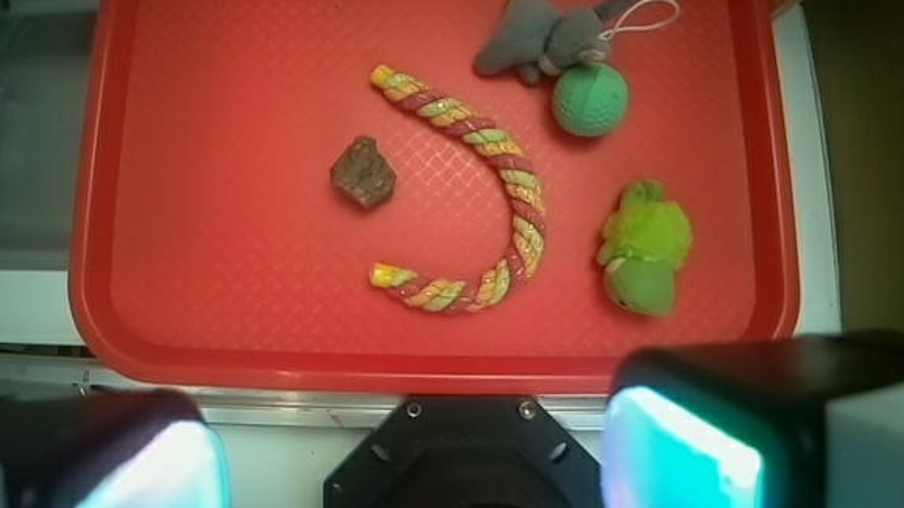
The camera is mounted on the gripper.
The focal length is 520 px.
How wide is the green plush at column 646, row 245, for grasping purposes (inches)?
About 2 inches.
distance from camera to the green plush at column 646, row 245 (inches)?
About 11 inches.
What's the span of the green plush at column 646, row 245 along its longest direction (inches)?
About 3 inches.
